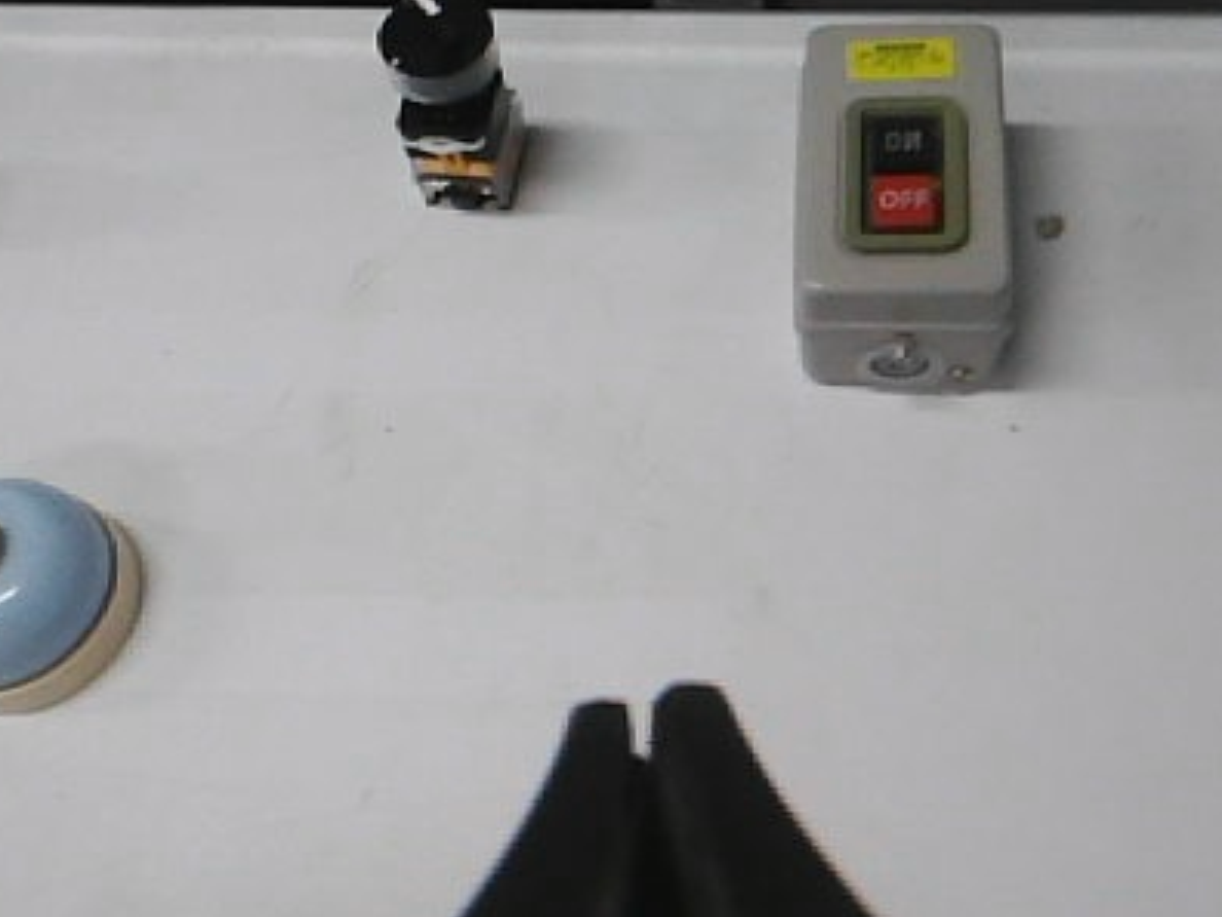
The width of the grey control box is 2.2 in.
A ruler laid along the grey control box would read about 4.2 in.
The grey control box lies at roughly 16.4 in from the camera.
